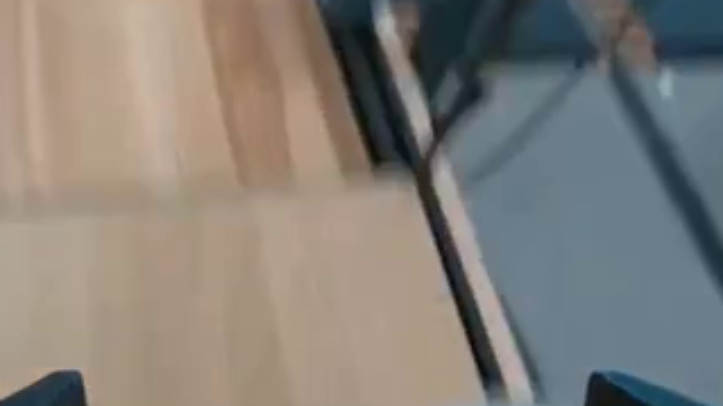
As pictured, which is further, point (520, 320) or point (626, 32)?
point (626, 32)

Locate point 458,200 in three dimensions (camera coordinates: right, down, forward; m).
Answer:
(0.046, 0.000, 0.372)

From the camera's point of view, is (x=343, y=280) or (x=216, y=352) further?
(x=343, y=280)

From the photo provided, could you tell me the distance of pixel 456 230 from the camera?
35.2 centimetres

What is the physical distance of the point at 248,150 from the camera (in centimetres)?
37.0

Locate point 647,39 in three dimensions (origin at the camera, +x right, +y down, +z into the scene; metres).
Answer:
(0.682, -0.388, 1.916)

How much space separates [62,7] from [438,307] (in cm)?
26.3

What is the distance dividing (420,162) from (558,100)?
4.705 feet

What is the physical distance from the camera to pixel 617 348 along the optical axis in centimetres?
139.2

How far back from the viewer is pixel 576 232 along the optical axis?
1.52m

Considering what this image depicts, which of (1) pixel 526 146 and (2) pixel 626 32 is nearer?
(1) pixel 526 146

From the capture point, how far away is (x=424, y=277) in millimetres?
296

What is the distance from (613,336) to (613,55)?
754 millimetres

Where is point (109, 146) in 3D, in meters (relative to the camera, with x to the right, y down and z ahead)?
(-0.122, -0.027, 0.353)

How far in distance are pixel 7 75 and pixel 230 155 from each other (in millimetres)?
119

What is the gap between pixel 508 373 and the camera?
0.31m

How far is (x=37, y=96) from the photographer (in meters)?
0.36

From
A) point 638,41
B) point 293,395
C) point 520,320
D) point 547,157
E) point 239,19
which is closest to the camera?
point 293,395

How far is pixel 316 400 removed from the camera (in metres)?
0.26

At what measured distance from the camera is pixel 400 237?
1.000 feet

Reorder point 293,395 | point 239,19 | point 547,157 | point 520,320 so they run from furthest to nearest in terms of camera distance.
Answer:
1. point 547,157
2. point 520,320
3. point 239,19
4. point 293,395

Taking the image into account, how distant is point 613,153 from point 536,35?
0.34 metres

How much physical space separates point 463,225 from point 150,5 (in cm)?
21.1
